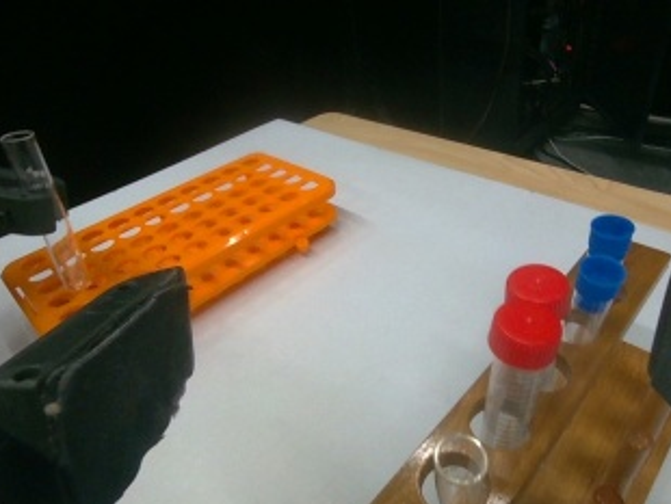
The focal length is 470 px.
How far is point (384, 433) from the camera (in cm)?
26.5
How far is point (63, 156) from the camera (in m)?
1.00
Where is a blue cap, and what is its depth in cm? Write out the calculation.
Pixel: (602, 275)
Edges: (579, 279), (624, 279)
Span in pixels = 624 − 579 = 45 px
Real span ≈ 1.6 cm
Depth = focal length × real span ÷ span in pixels = 470 × 1.6 ÷ 45 = 16.7 cm
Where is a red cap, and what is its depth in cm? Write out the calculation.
Pixel: (527, 329)
Edges: (490, 336), (559, 336)
Span in pixels = 559 − 490 = 69 px
Real span ≈ 2.0 cm
Depth = focal length × real span ÷ span in pixels = 470 × 2.0 ÷ 69 = 13.6 cm
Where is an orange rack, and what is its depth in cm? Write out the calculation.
Pixel: (228, 221)
Edges: (30, 319), (331, 181)
Span in pixels = √((331 − 30)² + (319 − 181)²) = 331 px
Real span ≈ 24.0 cm
Depth = focal length × real span ÷ span in pixels = 470 × 24.0 ÷ 331 = 34.1 cm
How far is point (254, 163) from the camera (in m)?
0.47
